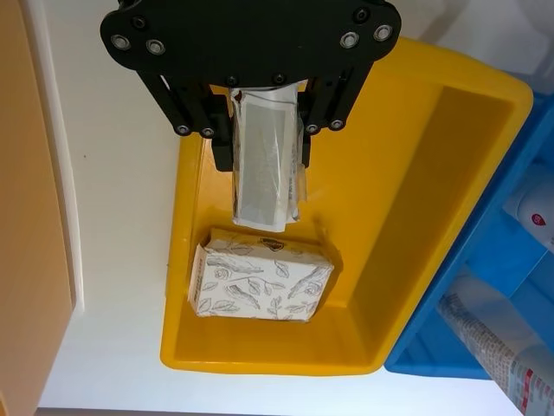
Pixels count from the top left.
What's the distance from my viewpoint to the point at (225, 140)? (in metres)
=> 0.156
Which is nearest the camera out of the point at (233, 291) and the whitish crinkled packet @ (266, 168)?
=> whitish crinkled packet @ (266, 168)
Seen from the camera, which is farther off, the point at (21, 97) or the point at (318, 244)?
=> point at (318, 244)
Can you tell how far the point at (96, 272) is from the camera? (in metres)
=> 0.275
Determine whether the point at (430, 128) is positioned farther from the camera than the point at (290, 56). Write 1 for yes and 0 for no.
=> 1
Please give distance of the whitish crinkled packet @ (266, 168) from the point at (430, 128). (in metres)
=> 0.151
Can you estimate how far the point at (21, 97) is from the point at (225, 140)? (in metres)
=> 0.109
